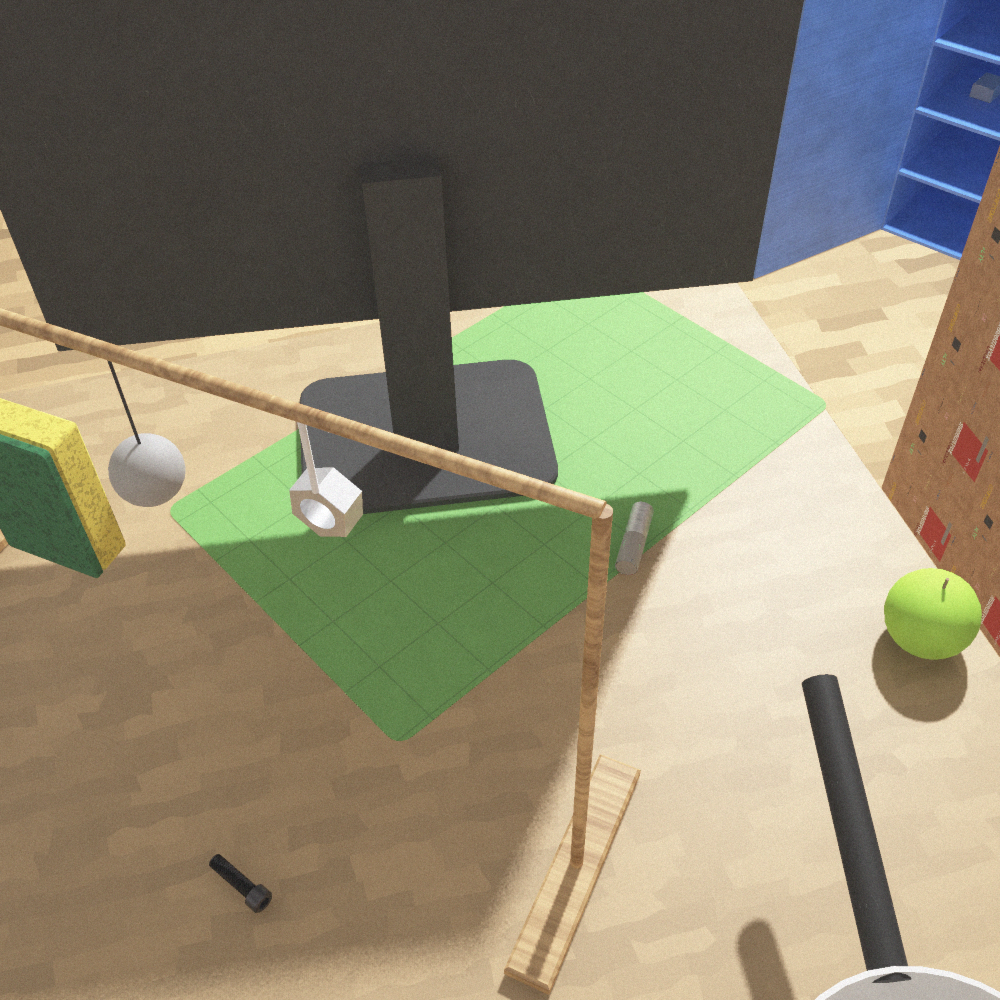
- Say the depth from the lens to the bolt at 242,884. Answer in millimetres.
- Around 711 mm.
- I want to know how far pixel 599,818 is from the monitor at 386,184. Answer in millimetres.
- 454 mm
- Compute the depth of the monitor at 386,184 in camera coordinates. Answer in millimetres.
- Approximately 771 mm.
